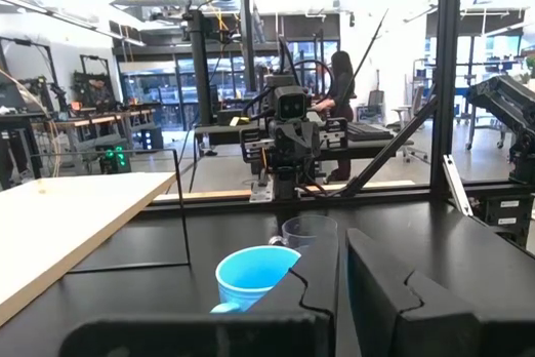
**Question:** Is the gripper more to the left than the light-blue cup at pixel <252, 270> is? (yes/no)
**Answer:** no

**Question:** Can you tell how far the light-blue cup at pixel <252, 270> is from the camera? Use a full sentence.
**Answer:** From the viewpoint of this photo, the light-blue cup at pixel <252, 270> is 13.9 in away.

